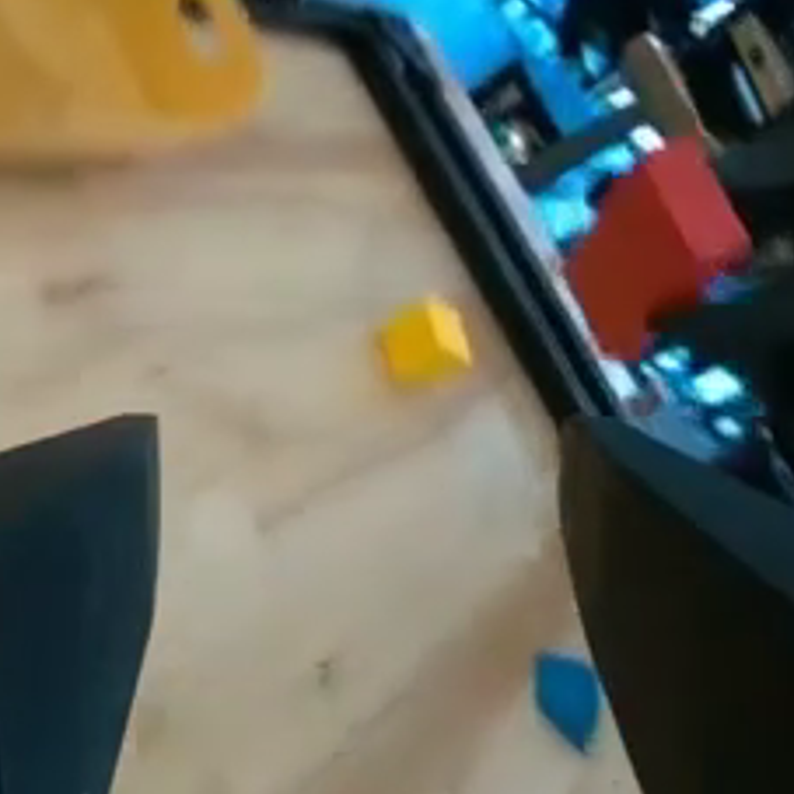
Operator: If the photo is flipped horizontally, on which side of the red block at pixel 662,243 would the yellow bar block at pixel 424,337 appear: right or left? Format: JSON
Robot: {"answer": "right"}
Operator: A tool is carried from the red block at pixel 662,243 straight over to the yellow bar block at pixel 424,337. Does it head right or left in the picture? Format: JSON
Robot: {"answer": "left"}
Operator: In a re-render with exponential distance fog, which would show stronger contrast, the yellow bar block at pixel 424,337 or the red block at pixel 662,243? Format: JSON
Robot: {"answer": "the red block"}
